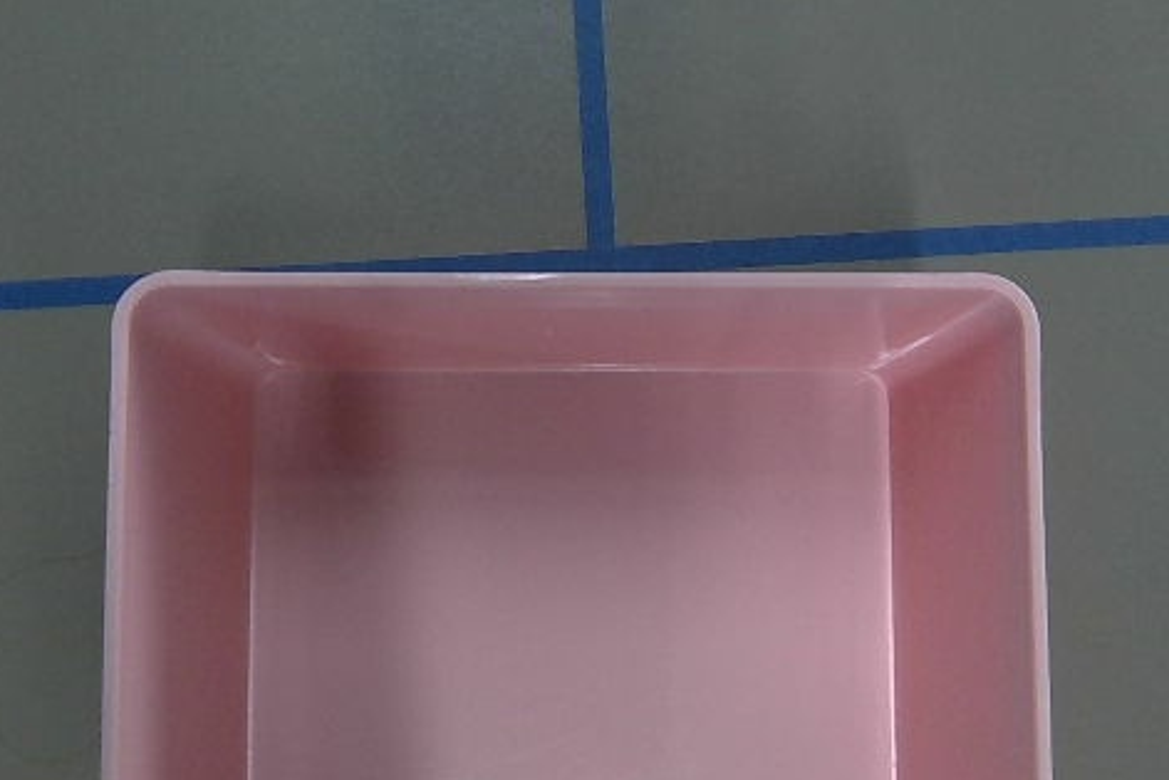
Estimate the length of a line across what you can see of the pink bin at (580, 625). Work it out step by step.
True span ~ 24.4 cm
Edges: (107, 668), (1043, 668)
Span in the image = 1043 - 107 = 936 px
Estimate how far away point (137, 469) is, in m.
0.307
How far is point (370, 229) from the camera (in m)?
0.408
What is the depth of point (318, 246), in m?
0.407
